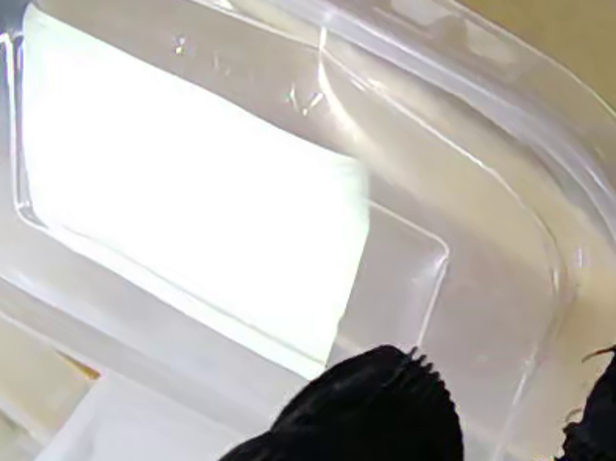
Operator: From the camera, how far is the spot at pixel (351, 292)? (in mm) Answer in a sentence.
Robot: Along the camera's viewing axis, the spot at pixel (351, 292) is 189 mm out.
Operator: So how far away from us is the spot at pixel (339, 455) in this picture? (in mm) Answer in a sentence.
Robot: In camera coordinates, the spot at pixel (339, 455) has a depth of 100 mm.
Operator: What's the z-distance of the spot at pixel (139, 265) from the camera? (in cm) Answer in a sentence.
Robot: The distance between the lens and the spot at pixel (139, 265) is 21.9 cm.
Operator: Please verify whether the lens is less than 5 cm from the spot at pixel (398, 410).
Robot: no
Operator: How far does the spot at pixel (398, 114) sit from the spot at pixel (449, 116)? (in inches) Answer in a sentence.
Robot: The spot at pixel (449, 116) and the spot at pixel (398, 114) sit about 0.4 in from each other.
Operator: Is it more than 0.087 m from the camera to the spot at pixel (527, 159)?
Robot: yes
